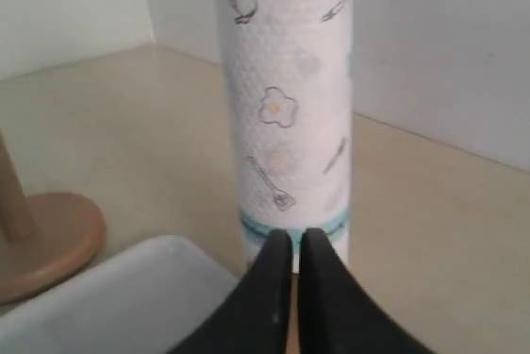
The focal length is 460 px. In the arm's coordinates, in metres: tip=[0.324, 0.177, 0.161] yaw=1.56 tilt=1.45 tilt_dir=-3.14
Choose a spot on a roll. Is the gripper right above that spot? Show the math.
Roll: at (288, 101)
Spot straight below the gripper: below the image
Gap right in the image ≈ -0.007 m
Gap up in the image ≈ 0.142 m
Image right, in the arm's axes = (cos(yaw), sin(yaw)) = (cos(1.56), sin(1.56)) = (0.011, 1.000)
Image up, in the arm's axes = (-sin(yaw), cos(yaw)) = (-1.000, 0.011)
Move = gap right × image right + gap up × image up = -0.007 × (0.011, 1.000) + 0.142 × (-1.000, 0.011) = (-0.142, -0.005) m
Target = tip + move = (0.324, 0.177) + (-0.142, -0.005) = (0.182, 0.172) m
Distance to move = √((-0.142)² + (-0.005)²) = 0.142 m
Lined up (within 0.02 m)? 0.142 ≥ 0.02, so no
